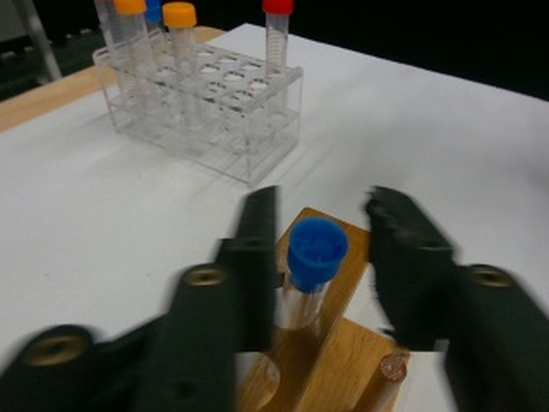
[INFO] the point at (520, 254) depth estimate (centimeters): 25.7
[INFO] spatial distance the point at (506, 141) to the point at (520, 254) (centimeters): 15.6
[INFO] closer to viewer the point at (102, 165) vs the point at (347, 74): point at (102, 165)
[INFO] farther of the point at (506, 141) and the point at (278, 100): point at (506, 141)
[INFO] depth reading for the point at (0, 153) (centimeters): 32.8
